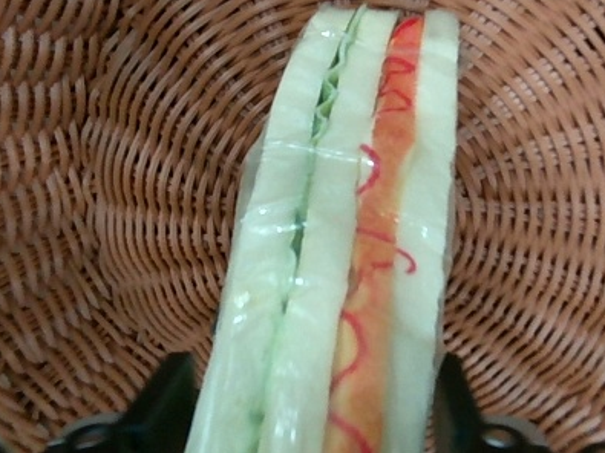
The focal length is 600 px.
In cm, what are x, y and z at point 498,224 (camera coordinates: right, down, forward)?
(7.2, -0.1, 21.2)

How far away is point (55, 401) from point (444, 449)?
0.522 ft

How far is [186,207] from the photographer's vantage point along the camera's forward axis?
0.23m

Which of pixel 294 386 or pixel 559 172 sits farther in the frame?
pixel 559 172

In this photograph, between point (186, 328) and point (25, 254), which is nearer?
point (25, 254)

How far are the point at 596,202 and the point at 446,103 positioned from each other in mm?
80

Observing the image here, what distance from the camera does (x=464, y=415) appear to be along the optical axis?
12.3 centimetres

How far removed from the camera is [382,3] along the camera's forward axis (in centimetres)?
19.3

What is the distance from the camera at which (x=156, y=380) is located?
146mm

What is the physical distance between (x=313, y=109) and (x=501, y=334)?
12.2cm

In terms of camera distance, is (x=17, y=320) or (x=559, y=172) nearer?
(x=559, y=172)

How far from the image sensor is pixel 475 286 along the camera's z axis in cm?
22.1

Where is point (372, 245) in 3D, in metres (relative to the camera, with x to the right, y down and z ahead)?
(0.017, 0.004, 0.141)

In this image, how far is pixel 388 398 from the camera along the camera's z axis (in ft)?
0.43

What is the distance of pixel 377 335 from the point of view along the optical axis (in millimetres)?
133

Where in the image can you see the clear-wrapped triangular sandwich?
(343,302)

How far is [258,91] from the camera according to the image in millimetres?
211

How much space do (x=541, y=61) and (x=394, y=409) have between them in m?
0.13
